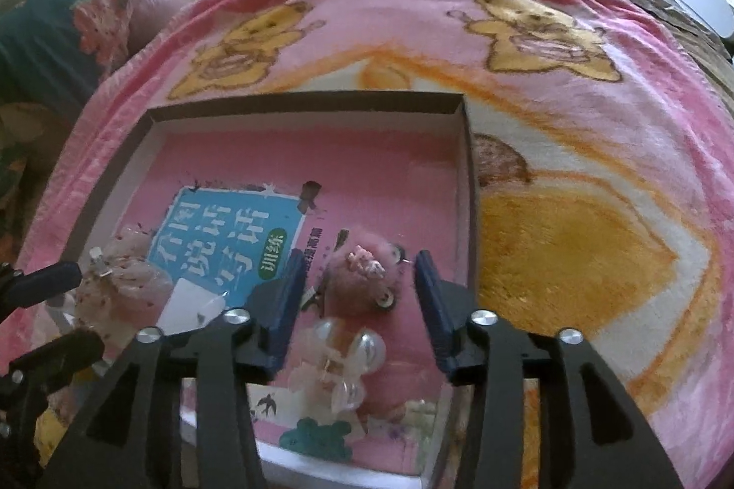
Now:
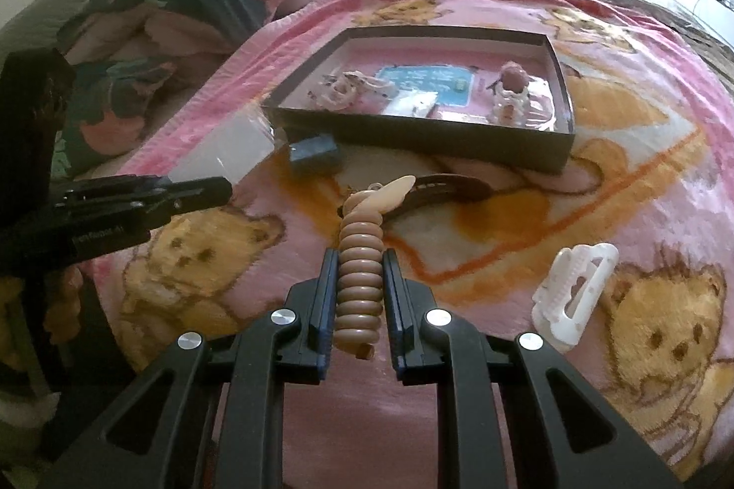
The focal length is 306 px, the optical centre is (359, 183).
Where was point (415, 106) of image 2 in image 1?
hidden
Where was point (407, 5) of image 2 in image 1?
[265, 21]
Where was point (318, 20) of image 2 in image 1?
[157, 64]
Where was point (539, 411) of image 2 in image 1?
on the gripper
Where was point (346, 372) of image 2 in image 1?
out of view
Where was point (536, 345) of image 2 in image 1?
on the gripper
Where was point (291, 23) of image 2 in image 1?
[131, 71]
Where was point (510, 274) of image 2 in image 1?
out of view
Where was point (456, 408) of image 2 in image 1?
on the gripper
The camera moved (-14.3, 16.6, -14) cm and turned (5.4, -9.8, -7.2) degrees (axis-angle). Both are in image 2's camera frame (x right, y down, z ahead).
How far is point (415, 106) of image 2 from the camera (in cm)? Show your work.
In image 1: hidden, so can't triangulate
Depth by eye: about 28.7 cm
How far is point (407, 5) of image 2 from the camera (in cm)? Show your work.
In image 1: (265, 21)
Lens distortion: too large to triangulate
Depth by eye: about 56.6 cm
